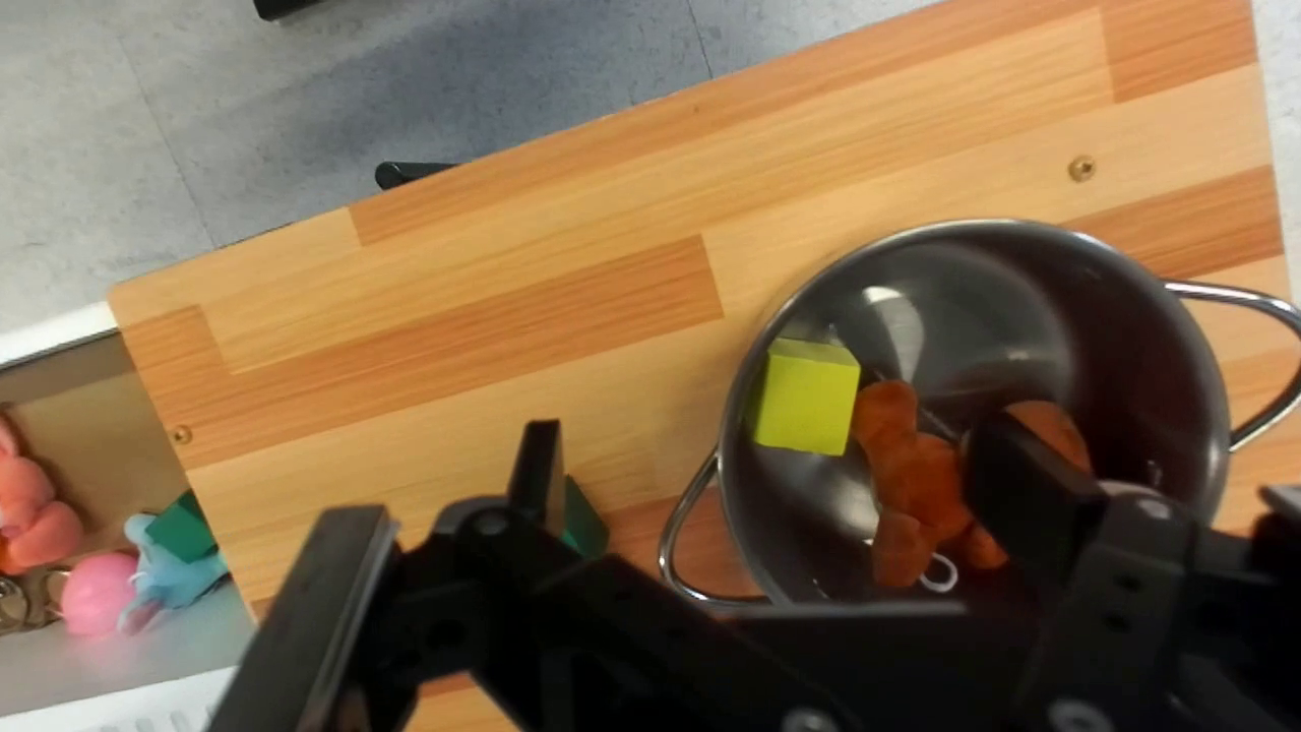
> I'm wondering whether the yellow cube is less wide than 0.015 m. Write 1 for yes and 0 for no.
0
